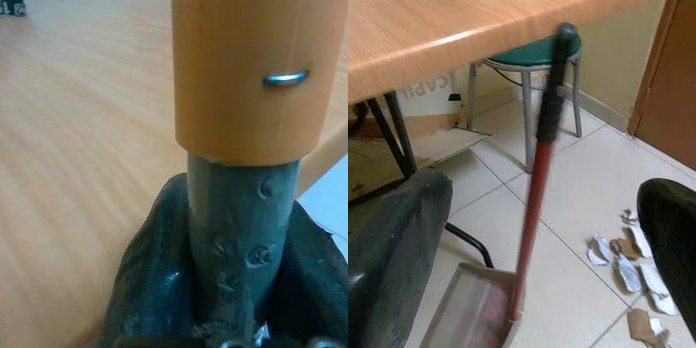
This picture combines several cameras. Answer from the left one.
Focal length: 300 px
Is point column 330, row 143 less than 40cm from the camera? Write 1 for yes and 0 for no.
1
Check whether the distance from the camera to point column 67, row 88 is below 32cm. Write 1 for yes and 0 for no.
1
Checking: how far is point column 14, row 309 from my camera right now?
9.8cm.
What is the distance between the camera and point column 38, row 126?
19.1cm.
